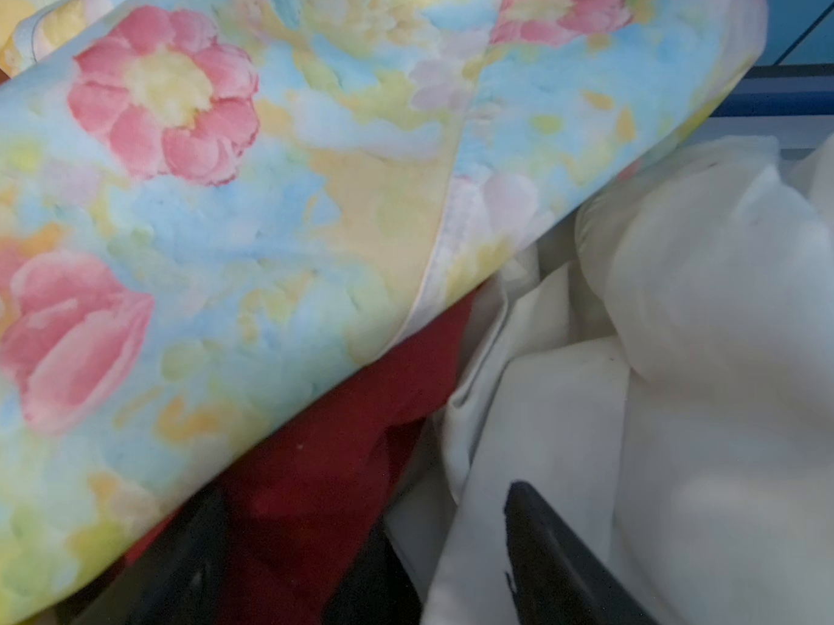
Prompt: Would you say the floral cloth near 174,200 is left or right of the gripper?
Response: Left

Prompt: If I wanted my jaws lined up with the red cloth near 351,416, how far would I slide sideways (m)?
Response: 0.002 m left

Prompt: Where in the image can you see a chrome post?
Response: No chrome post visible

